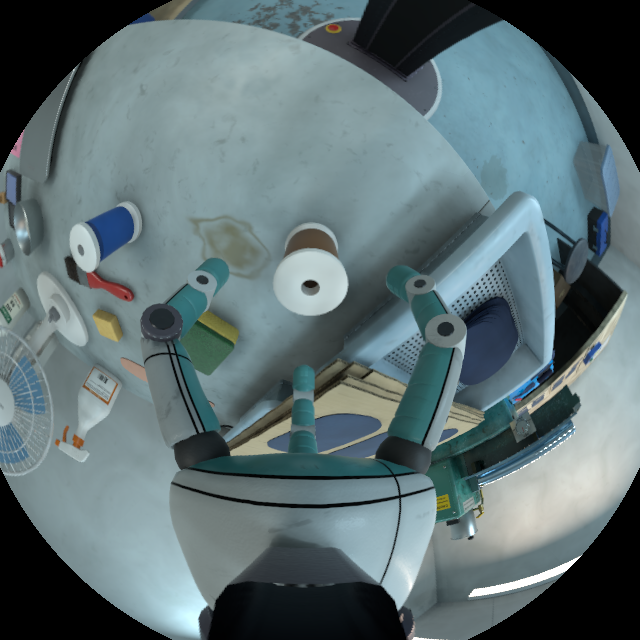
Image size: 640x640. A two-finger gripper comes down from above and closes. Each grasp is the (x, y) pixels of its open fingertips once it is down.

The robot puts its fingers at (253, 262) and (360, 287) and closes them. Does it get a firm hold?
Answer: Yes

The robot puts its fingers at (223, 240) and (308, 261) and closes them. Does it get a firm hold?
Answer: No

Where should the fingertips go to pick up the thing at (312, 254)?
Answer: [[265, 266], [356, 268]]

